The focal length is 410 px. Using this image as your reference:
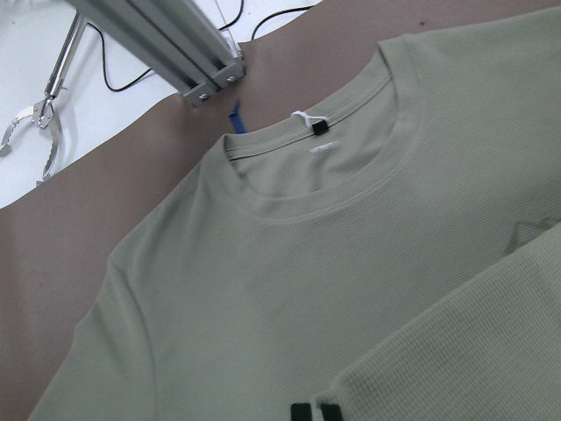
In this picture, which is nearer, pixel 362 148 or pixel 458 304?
pixel 458 304

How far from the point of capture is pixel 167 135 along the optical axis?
41.9 centimetres

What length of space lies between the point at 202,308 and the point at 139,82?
38.9cm

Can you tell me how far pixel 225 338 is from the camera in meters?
0.35

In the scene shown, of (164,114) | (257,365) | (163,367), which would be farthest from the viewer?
(164,114)

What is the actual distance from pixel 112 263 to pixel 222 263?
0.418 ft

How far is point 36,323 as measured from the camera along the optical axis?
0.43 m

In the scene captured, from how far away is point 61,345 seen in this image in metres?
0.41

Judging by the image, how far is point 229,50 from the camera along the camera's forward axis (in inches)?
14.33

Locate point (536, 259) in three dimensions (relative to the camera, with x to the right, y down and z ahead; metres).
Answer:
(0.131, 0.026, 0.208)

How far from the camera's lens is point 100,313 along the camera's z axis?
15.94 inches

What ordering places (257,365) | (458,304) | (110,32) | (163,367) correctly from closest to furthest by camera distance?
(458,304) < (110,32) < (257,365) < (163,367)

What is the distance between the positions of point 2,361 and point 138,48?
0.37 metres

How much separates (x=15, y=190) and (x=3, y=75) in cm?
24.0

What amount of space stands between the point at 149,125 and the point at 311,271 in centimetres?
23.7

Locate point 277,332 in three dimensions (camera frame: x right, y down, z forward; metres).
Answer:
(-0.003, 0.101, 0.332)

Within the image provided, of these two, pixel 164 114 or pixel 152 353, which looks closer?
pixel 152 353

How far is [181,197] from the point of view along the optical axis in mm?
397

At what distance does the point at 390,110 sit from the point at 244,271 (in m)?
0.18

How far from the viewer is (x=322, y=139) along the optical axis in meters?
0.35

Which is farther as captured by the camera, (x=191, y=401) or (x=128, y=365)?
(x=128, y=365)

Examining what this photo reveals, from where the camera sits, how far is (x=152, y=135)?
16.80 inches

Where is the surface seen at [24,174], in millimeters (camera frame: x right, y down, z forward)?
(-412, -56, 647)
